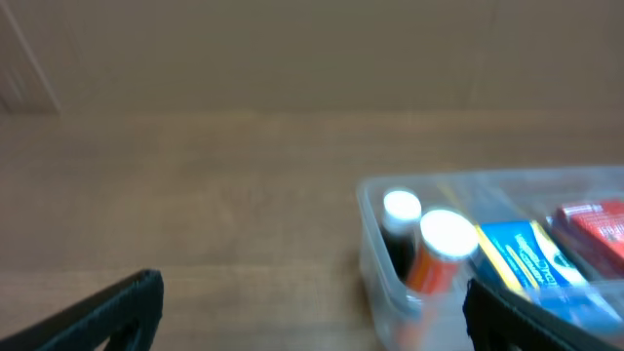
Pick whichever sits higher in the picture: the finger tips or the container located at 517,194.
the container located at 517,194
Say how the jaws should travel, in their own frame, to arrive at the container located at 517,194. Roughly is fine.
right by 8 in; down by 3 in; forward by 8 in
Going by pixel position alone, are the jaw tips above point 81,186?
no
